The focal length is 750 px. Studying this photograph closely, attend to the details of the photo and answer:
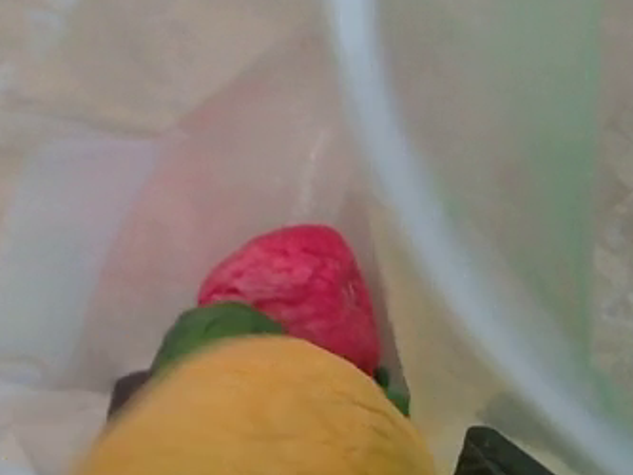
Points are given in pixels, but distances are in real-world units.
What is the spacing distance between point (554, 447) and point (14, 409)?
25.8cm

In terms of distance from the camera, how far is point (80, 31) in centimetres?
44.1

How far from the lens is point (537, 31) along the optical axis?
361 millimetres

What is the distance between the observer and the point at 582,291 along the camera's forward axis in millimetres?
321

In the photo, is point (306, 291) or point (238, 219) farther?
point (238, 219)

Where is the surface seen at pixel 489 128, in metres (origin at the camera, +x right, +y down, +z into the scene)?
(0.077, -0.050, 0.353)

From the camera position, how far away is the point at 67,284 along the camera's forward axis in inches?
15.39

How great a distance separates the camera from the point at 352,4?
39.3 centimetres

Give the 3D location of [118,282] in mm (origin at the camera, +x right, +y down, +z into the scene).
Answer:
(-104, 23, 383)

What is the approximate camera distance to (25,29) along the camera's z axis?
457 millimetres

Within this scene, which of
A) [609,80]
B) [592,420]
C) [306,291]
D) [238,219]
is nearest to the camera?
[306,291]

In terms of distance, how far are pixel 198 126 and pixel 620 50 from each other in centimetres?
20.4

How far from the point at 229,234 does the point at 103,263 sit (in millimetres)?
73

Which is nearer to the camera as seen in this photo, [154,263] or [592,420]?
[592,420]

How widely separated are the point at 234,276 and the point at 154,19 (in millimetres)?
212

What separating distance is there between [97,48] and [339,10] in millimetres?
148

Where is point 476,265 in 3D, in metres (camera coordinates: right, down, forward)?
(0.067, 0.012, 0.335)

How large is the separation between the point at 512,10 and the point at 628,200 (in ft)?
0.35

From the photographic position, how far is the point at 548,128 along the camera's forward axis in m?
0.34

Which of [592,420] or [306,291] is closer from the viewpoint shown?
[306,291]

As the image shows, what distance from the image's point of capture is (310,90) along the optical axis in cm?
38.5

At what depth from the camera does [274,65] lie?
39.5 cm

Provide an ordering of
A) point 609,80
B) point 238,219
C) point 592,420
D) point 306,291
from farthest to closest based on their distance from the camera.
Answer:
point 238,219 > point 609,80 > point 592,420 > point 306,291
